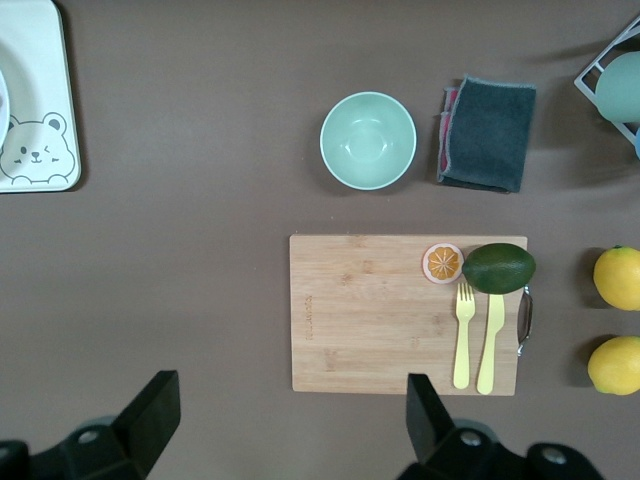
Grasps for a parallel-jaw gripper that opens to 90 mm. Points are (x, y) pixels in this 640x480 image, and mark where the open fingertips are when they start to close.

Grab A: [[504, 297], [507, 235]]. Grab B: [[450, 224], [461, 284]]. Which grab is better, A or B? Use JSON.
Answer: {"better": "A", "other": "slips"}

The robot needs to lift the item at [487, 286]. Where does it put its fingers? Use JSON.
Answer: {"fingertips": [[489, 236], [502, 296]]}

